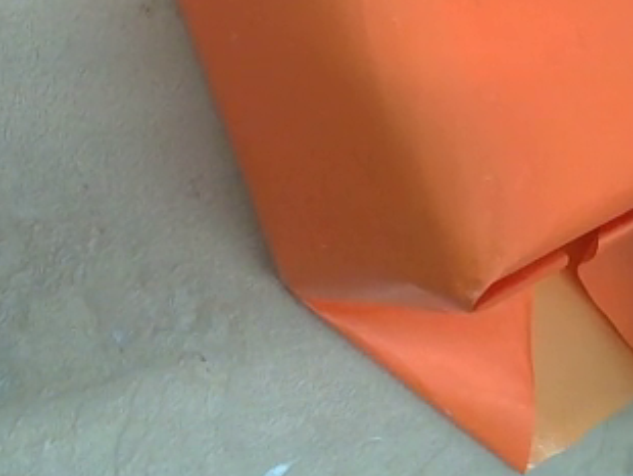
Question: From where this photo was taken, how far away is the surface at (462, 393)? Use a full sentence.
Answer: In this image, the depth of the surface at (462, 393) is roughly 0.220 m.

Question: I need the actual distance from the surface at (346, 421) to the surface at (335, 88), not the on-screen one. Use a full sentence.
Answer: Between the surface at (346, 421) and the surface at (335, 88), the distance is 0.094 m.

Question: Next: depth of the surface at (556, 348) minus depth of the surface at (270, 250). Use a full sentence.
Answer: Compared with the surface at (270, 250), the surface at (556, 348) is farther from the lens by 0.039 m.

